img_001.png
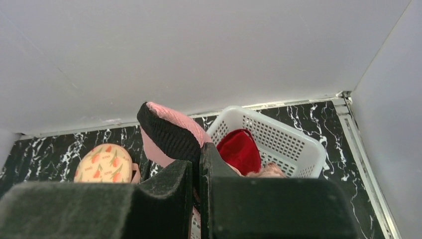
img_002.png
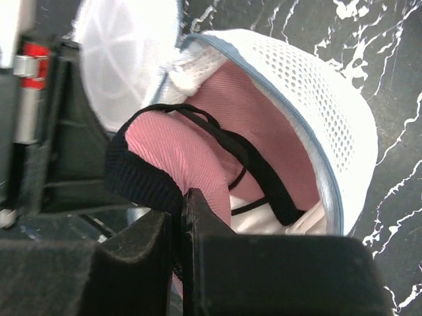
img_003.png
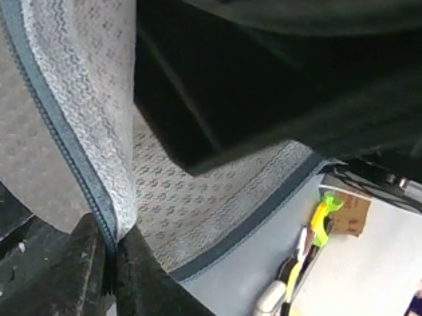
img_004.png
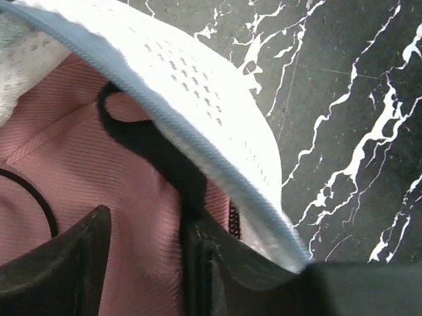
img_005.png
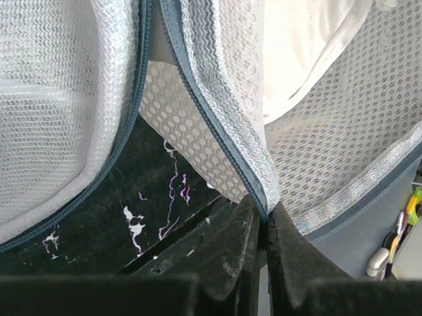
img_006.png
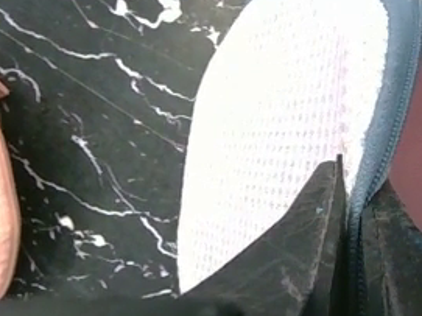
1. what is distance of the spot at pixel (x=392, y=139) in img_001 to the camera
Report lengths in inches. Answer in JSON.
{"estimate_in": 18.8}
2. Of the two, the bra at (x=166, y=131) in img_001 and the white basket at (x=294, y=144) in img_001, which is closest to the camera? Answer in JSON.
{"estimate": "bra"}
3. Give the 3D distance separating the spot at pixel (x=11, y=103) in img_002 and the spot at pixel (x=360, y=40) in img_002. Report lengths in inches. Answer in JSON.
{"estimate_in": 10.3}
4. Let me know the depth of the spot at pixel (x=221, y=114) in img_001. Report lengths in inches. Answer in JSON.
{"estimate_in": 21.8}
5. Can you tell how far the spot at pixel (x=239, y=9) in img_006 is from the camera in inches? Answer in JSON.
{"estimate_in": 14.6}
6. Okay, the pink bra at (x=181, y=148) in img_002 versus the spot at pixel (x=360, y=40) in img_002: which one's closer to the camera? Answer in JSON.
{"estimate": "pink bra at (x=181, y=148) in img_002"}
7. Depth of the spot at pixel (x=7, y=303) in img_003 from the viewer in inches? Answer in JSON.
{"estimate_in": 3.4}
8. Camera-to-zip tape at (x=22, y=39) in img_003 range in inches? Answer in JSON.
{"estimate_in": 3.6}
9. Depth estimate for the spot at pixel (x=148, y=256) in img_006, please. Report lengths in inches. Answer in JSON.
{"estimate_in": 15.3}
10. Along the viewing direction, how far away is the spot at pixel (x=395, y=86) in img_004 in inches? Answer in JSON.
{"estimate_in": 9.8}
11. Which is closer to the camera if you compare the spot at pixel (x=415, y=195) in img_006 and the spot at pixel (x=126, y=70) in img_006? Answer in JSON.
{"estimate": "spot at pixel (x=415, y=195) in img_006"}
